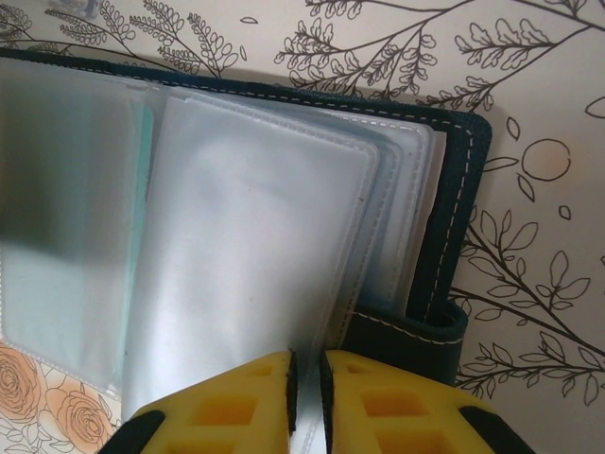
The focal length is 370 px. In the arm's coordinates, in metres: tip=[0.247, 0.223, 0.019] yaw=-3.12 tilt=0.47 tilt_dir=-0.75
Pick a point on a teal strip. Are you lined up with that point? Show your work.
Teal strip: pixel (144, 180)
Spot straight below the gripper: (309, 367)
Error right in the picture ~ -0.046 m
Error up in the picture ~ 0.048 m
Picture right, in the arm's axes = (cos(yaw), sin(yaw)) = (cos(-3.12), sin(-3.12)) = (-1.000, -0.022)
Picture up, in the arm's axes = (-sin(yaw), cos(yaw)) = (0.022, -1.000)
Move = error right * picture right + error up * picture up = -0.046 * (-1.000, -0.022) + 0.048 * (0.022, -1.000) = (0.047, -0.047) m
New position = tip + move = (0.247, 0.223) + (0.047, -0.047) = (0.294, 0.176) m
Distance to move = sqrt(0.047**2 + (-0.047)**2) = 0.066 m
Lined up (within 0.02 m)? 0.066 >= 0.02, so no
